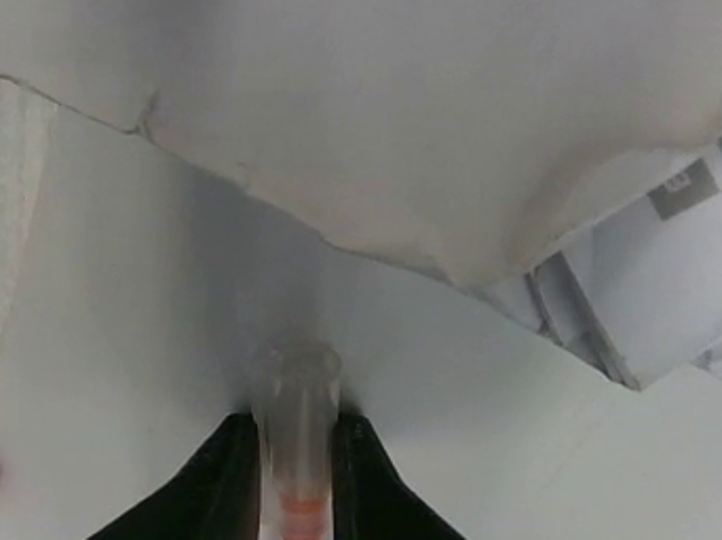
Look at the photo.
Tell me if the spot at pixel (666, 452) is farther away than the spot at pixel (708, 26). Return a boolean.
true
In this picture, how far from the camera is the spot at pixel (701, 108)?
approximately 3.4 inches
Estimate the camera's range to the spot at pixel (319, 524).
approximately 6.1 inches
